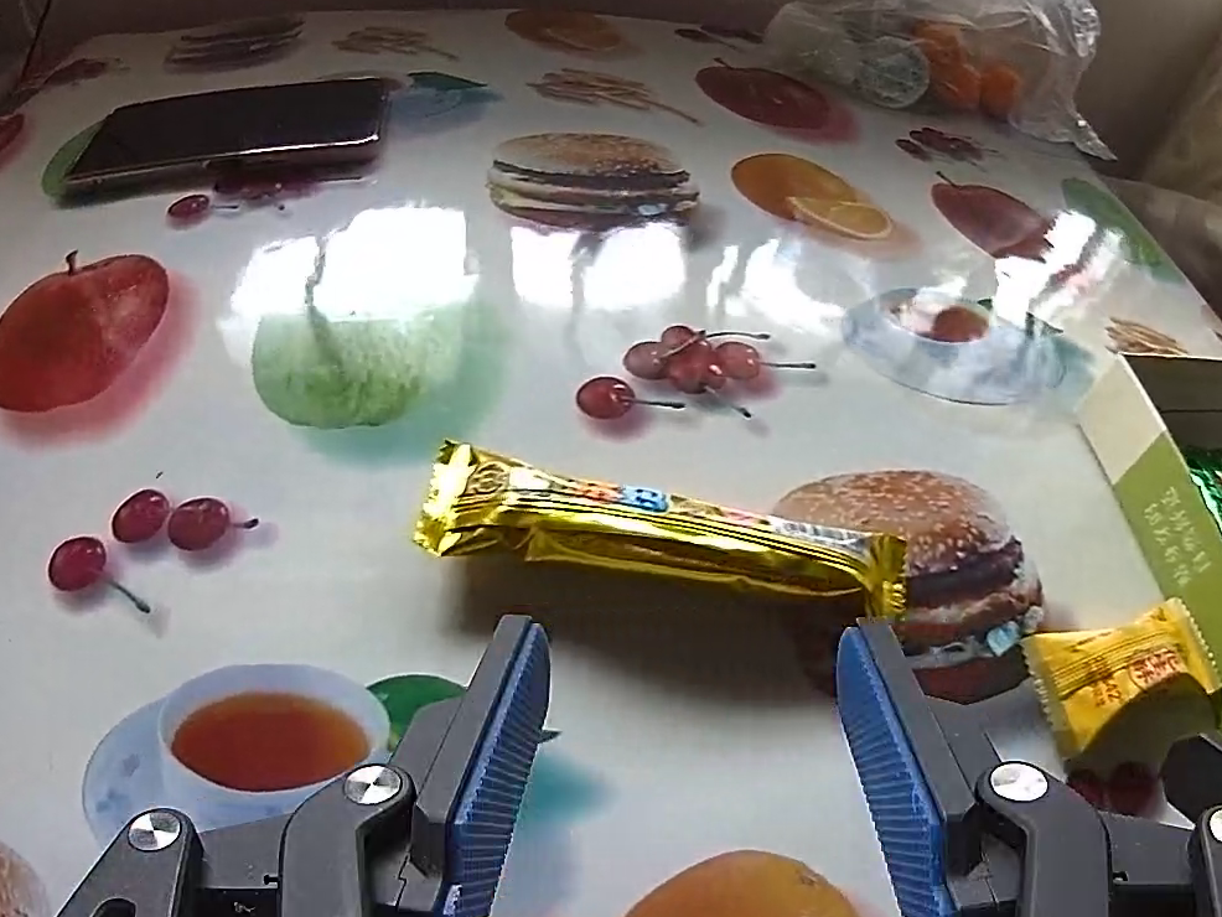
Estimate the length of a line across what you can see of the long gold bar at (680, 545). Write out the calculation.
Physical span ~ 13.6 cm
Endpoints: (423, 494), (907, 591)
Span in pixels = sqrt((907 - 423)**2 + (591 - 494)**2) = 494 px
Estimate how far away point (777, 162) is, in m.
0.364
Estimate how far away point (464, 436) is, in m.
0.221
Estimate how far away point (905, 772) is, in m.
0.081
